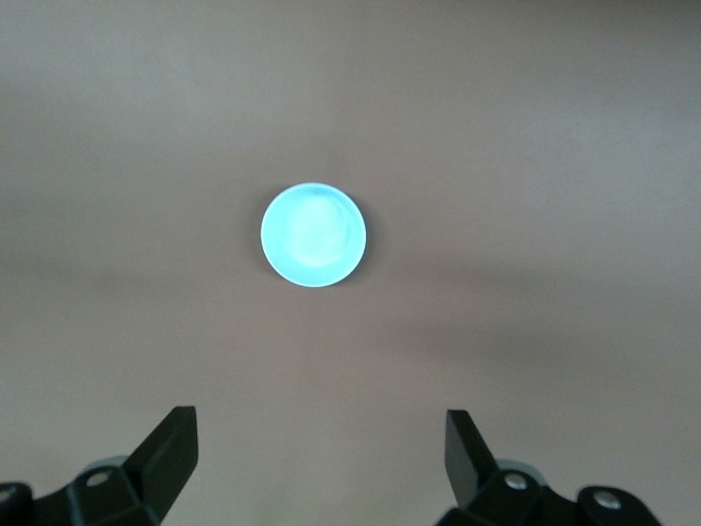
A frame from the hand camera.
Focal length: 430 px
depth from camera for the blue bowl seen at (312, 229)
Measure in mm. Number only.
520

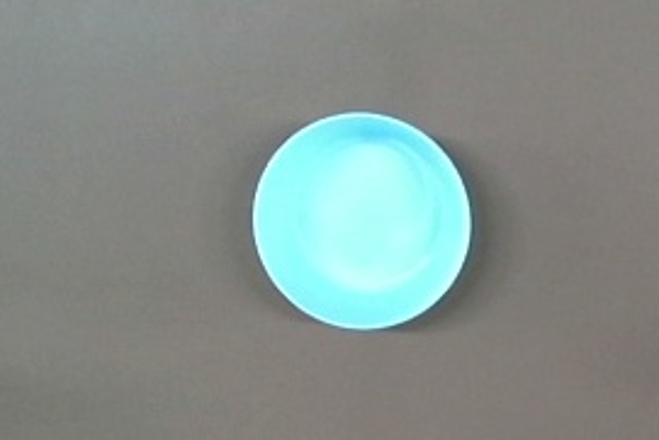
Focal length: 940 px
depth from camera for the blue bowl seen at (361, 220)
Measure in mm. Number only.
555

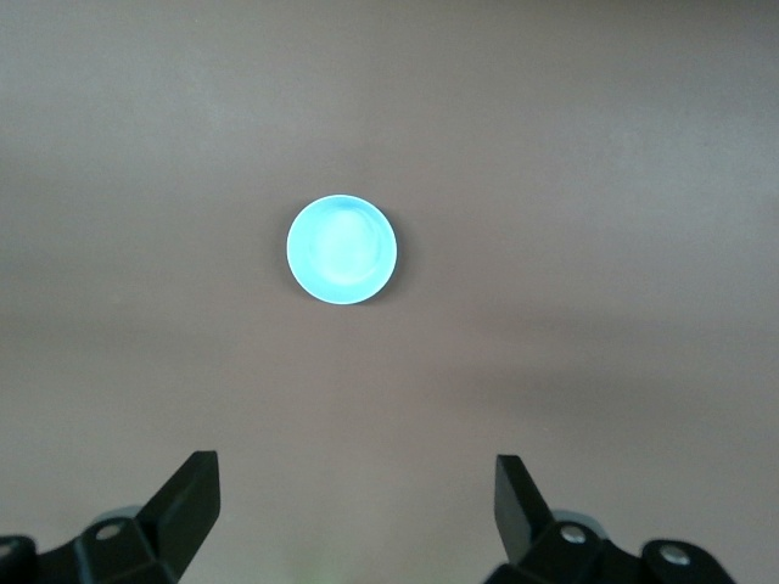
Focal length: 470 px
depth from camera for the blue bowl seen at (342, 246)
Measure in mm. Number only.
550

